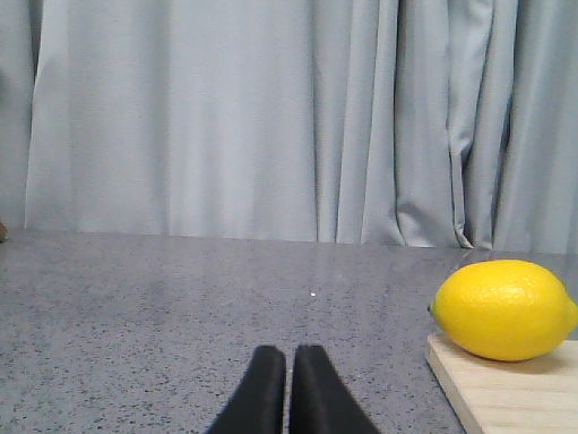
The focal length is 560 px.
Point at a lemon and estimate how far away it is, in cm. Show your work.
Position in the image: (506, 309)
Endpoints: (465, 350), (546, 269)
Apparent size = sqrt((546 - 465)^2 + (350 - 269)^2) = 115 px
Real size ≈ 7.5 cm
Depth = focal length * real size / apparent size = 560 * 7.5 / 115 = 36.5 cm
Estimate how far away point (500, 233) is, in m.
0.74
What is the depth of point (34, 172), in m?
0.69
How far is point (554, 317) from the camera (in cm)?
34.8
